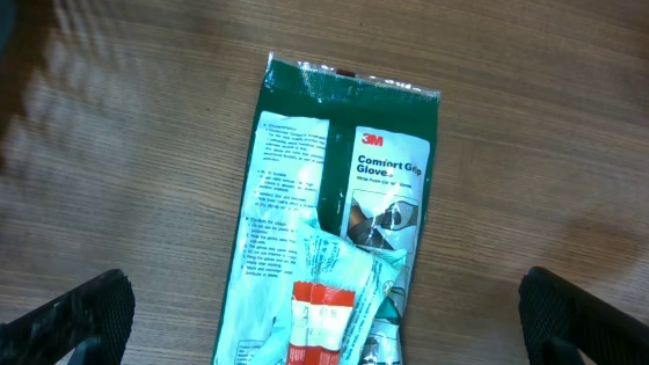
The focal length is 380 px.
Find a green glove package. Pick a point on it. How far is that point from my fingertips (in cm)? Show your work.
Where the fingertips would meet: pixel (326, 290), depth: about 9.5 cm
Green glove package: pixel (340, 166), depth: about 27.0 cm
Ahead = object depth - fingertip depth = 27.0 - 9.5 = 17.5 cm
Right of the fingertips: about 0.8 cm
Down from the fingertips: about -2.7 cm
Distance = sqrt(ahead^2 + right^2 + down^2) = sqrt(17.5^2 + 0.8^2 + (-2.7)^2) = 17.7 cm
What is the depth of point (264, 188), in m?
0.261
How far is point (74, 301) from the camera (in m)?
0.074
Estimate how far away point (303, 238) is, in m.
0.233
